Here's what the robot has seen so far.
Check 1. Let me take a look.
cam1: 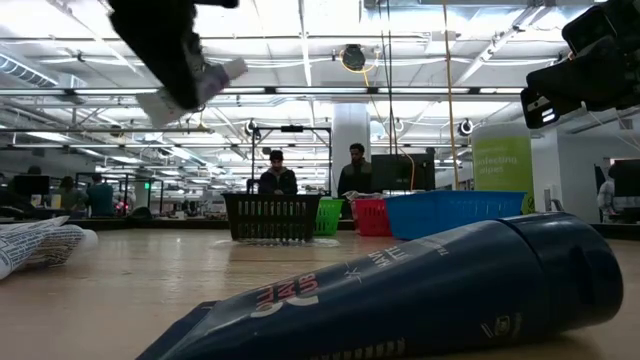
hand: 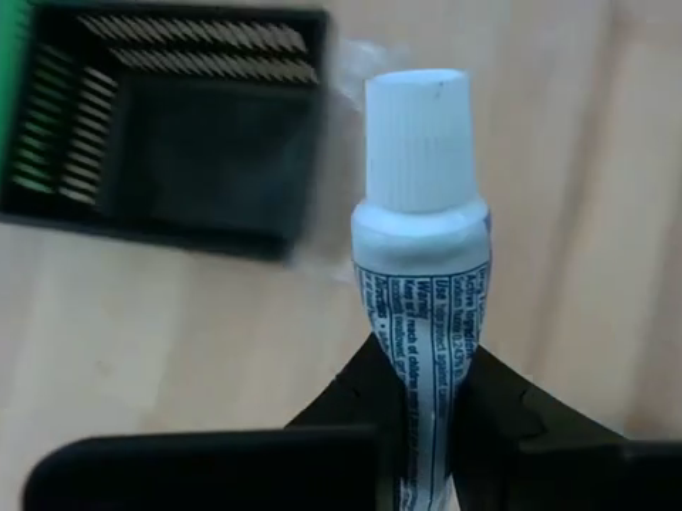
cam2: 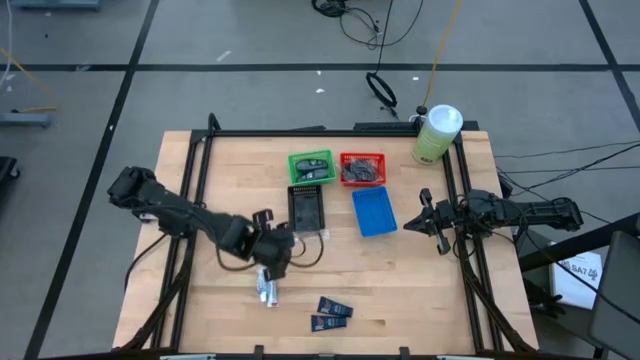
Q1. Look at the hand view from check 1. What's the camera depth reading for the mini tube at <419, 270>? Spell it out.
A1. Seven centimetres.

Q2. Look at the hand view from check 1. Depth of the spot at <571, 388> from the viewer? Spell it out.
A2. Twenty-one centimetres.

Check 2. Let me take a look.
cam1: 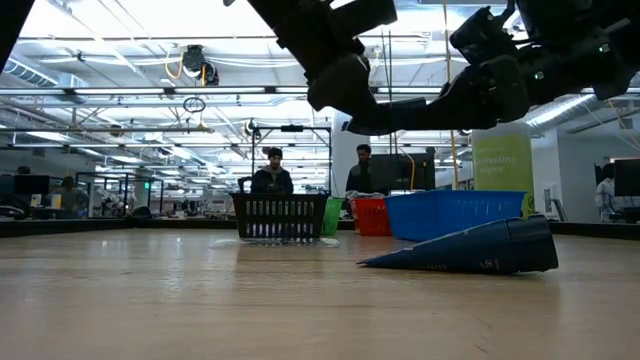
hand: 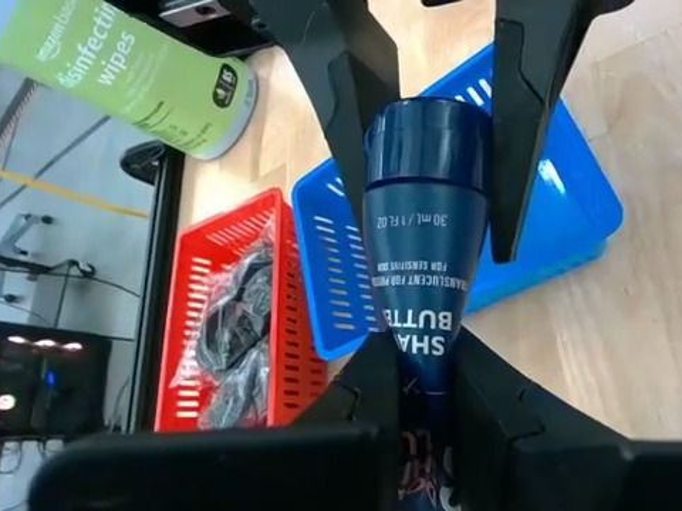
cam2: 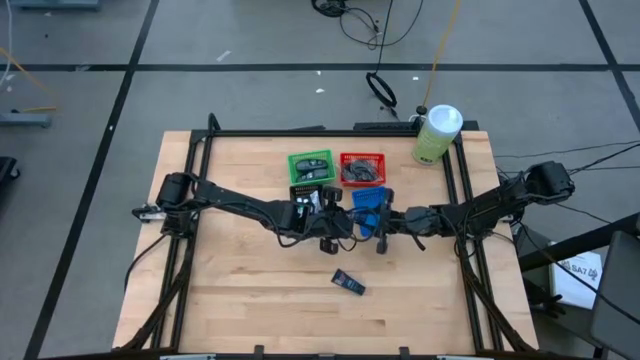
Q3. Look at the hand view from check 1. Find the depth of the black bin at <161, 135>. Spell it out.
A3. Twenty-eight centimetres.

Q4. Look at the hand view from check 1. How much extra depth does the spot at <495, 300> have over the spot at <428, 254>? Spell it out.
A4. Fifteen centimetres.

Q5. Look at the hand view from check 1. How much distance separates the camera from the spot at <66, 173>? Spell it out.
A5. Twenty-six centimetres.

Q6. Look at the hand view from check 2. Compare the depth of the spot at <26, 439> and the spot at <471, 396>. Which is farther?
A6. The spot at <26, 439>.

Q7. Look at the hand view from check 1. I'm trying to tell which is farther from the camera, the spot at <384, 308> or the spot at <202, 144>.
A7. The spot at <202, 144>.

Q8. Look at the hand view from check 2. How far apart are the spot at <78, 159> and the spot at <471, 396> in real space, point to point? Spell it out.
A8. Three hundred ninety-three centimetres.

